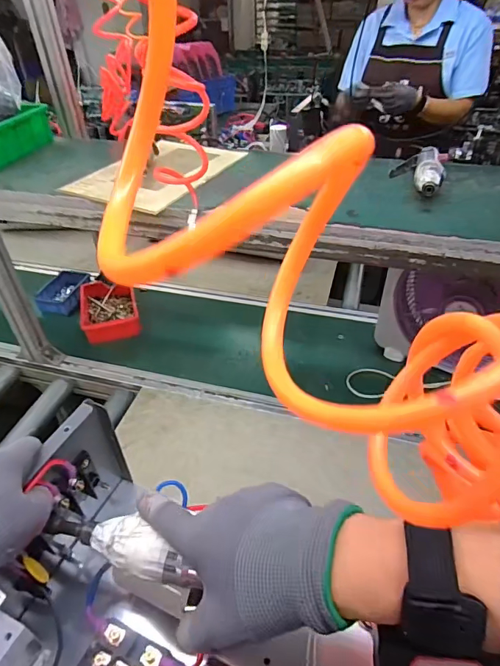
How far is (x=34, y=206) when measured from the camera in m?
0.748

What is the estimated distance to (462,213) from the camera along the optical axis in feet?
2.049

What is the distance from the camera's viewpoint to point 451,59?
1.284m

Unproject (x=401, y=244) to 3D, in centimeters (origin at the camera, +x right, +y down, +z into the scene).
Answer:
(21.3, -12.5, 60.3)

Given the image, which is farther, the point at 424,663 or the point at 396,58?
the point at 396,58

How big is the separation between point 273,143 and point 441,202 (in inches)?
24.98

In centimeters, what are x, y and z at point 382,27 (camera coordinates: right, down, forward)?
(42.4, -97.5, 136.4)

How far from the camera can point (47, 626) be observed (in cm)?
39.0

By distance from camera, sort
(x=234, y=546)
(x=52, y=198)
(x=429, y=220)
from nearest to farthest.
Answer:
(x=234, y=546) < (x=429, y=220) < (x=52, y=198)

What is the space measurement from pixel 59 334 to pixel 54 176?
476 millimetres

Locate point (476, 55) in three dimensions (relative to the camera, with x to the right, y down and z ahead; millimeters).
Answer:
(701, -858, 1320)

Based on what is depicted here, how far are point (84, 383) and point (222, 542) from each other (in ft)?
2.625

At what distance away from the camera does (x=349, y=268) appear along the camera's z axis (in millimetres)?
1267

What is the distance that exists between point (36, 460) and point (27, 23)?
0.886 metres

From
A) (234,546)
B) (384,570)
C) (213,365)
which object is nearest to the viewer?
(384,570)

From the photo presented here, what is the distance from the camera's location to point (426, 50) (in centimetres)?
131.7

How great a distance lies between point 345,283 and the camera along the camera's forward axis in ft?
4.103

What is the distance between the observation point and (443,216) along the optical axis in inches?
24.12

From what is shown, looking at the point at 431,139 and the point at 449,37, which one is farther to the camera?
the point at 431,139

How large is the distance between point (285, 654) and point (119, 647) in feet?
0.439

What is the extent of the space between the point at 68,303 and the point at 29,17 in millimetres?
606

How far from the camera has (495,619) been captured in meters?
0.192

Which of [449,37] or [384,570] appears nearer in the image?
[384,570]
